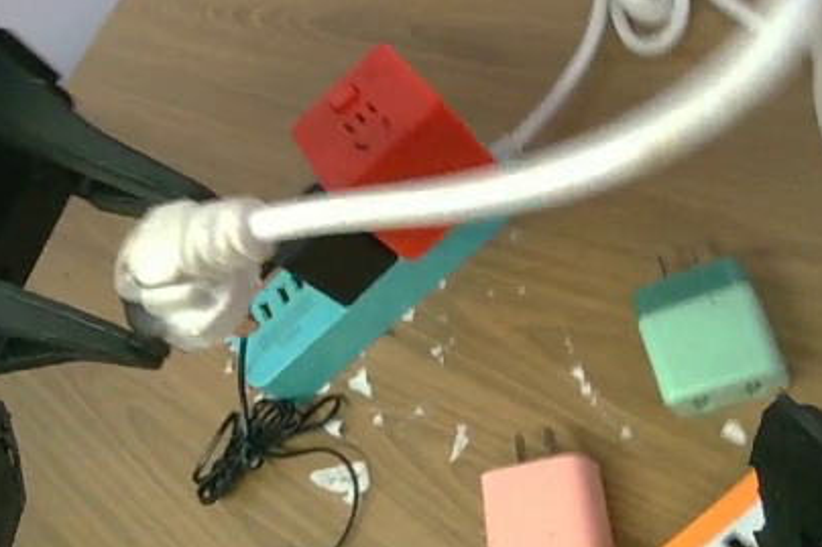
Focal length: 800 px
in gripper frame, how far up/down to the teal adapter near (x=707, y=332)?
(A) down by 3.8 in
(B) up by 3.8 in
(A) down by 3.8 in
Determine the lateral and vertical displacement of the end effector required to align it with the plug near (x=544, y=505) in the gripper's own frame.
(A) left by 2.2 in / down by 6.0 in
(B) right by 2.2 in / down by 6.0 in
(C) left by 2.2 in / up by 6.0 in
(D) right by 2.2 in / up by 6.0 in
(B) right by 2.2 in / down by 6.0 in
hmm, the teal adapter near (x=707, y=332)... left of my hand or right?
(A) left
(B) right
(B) right
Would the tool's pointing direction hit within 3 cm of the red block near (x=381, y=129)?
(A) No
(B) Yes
(A) No
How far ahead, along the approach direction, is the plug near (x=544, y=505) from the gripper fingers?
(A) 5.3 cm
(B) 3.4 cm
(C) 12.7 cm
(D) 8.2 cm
(C) 12.7 cm
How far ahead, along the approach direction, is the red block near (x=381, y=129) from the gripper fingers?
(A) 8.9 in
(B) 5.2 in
(A) 8.9 in
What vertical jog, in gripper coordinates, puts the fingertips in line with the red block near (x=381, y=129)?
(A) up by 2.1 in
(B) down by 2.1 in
(B) down by 2.1 in
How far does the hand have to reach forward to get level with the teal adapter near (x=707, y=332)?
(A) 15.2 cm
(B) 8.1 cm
(A) 15.2 cm
